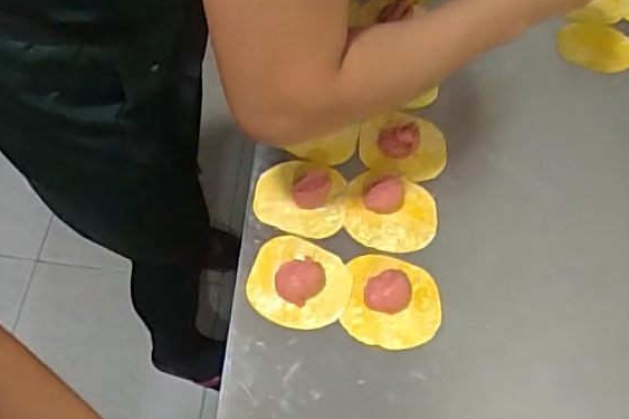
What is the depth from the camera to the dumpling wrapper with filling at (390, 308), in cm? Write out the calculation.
Opposite edges: (339, 317), (442, 317)
Physical span parallel to the image plane ≈ 8.7 cm
Apparent span = 442 - 339 = 103 px
Focal length ≈ 660 px
Distance = focal length · physical span / apparent span = 660 · 8.7 / 103 = 55.7 cm
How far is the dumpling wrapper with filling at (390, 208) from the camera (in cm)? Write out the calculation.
Opposite edges: (344, 213), (437, 213)
Physical span parallel to the image plane ≈ 8.4 cm
Apparent span = 437 - 344 = 93 px
Distance = focal length · physical span / apparent span = 660 · 8.4 / 93 = 59.6 cm
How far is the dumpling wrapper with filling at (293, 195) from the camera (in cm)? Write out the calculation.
Opposite edges: (252, 199), (344, 199)
Physical span parallel to the image plane ≈ 8.5 cm
Apparent span = 344 - 252 = 92 px
Distance = focal length · physical span / apparent span = 660 · 8.5 / 92 = 61.0 cm
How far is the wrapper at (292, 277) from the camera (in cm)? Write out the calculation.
Opposite edges: (252, 264), (347, 305)
Physical span parallel to the image plane ≈ 8.8 cm
Apparent span = √((347 - 252)² + (305 - 264)²) = 103 px
Distance = focal length · physical span / apparent span = 660 · 8.8 / 103 = 56.4 cm
